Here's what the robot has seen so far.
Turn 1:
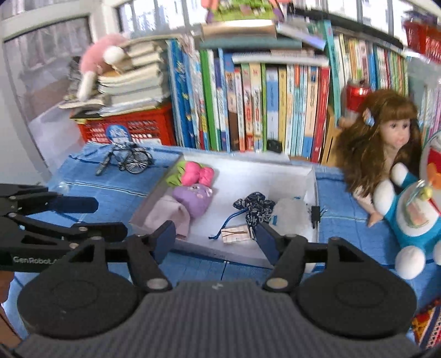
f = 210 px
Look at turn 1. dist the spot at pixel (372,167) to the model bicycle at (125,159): 560 millimetres.
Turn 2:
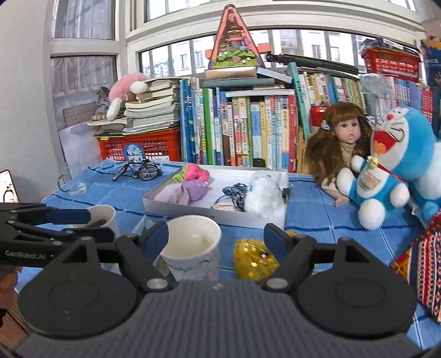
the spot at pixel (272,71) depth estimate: 508 millimetres.
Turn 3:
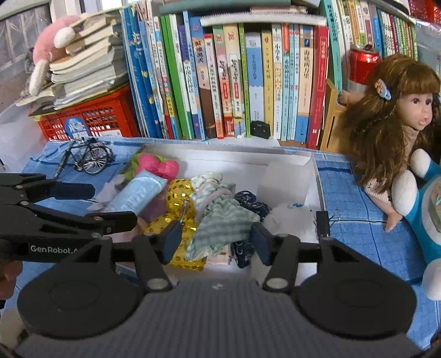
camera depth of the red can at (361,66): 228 millimetres.
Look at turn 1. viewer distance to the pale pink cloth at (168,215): 307 millimetres.
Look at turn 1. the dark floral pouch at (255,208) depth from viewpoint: 318 millimetres.
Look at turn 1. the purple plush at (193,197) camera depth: 348 millimetres.
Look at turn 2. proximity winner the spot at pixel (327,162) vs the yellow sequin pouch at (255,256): The yellow sequin pouch at (255,256).
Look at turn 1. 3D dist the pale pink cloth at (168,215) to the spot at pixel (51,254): 223 millimetres.
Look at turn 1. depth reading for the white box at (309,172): 388 millimetres.
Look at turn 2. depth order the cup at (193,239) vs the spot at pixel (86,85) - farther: The spot at pixel (86,85).
